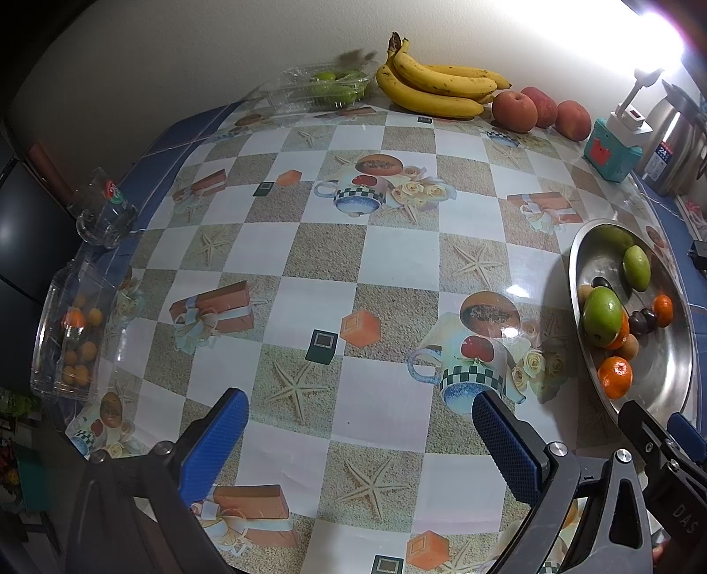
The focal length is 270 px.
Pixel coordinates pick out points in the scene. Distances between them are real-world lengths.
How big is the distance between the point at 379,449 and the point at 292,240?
19.5 cm

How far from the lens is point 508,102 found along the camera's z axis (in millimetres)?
264

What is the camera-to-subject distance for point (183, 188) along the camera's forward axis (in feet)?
1.02

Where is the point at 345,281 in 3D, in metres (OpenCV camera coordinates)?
(-0.011, -0.025, 0.224)

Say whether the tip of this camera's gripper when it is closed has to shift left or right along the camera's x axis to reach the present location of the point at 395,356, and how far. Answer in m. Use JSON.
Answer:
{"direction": "right", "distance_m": 0.027}

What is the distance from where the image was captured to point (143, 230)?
29.0 cm

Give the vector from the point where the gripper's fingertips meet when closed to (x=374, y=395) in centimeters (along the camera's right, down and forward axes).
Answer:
(1.2, 2.5, 5.5)

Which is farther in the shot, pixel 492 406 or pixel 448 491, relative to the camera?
pixel 448 491

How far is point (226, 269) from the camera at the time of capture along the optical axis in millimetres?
242

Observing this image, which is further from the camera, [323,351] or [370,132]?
[370,132]

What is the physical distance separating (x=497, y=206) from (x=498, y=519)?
287 millimetres

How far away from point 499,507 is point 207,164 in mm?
525

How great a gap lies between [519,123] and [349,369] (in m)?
0.41

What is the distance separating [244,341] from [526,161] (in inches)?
15.46

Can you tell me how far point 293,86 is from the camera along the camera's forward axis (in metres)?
0.32

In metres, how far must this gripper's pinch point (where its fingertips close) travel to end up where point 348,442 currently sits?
0.07

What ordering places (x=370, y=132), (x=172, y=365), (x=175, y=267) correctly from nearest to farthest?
(x=172, y=365) → (x=175, y=267) → (x=370, y=132)

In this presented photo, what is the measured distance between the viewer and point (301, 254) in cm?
23.9

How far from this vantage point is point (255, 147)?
318 millimetres

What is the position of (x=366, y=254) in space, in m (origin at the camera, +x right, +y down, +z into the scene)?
(0.007, -0.049, 0.233)

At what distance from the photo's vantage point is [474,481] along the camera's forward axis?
15.3 cm

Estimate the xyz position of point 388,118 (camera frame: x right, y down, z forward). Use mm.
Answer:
(43, -277, 318)

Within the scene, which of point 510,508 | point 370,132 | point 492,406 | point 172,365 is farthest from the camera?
point 370,132

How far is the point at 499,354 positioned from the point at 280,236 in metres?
0.22

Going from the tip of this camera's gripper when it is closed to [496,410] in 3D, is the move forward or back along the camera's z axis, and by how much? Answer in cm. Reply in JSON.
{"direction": "back", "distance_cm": 4.3}

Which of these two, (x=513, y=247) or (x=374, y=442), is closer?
(x=374, y=442)

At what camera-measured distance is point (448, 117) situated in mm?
319
